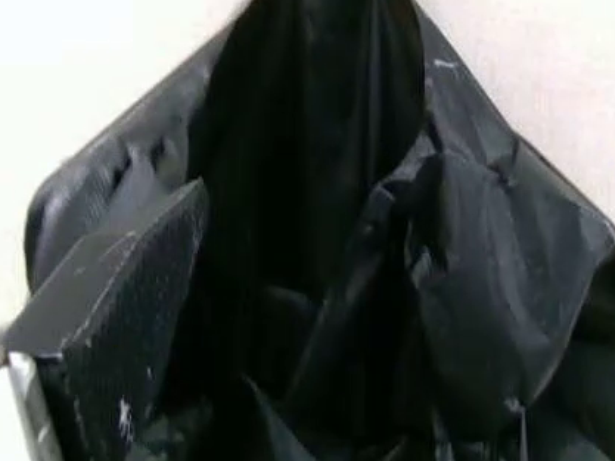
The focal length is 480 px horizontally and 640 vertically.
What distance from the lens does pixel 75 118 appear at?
0.962 feet

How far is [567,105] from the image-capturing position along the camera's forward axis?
210mm

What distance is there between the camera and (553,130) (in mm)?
215

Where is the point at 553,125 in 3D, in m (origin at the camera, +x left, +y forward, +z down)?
(-0.119, 0.215, -0.038)

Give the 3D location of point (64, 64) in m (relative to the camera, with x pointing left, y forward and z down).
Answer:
(0.140, 0.289, -0.073)

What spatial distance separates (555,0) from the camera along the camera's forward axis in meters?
0.202

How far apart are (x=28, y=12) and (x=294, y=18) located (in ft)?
0.601

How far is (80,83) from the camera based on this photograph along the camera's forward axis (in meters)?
0.288

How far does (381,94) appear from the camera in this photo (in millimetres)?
200

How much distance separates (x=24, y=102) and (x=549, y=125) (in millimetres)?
299

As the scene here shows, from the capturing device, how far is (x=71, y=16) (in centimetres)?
28.1

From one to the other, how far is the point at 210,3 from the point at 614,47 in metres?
0.201

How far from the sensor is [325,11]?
19.5 cm

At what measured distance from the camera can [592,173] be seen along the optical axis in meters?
0.215

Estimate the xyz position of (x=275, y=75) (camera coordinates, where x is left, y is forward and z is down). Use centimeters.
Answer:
(1.3, 20.4, -5.0)
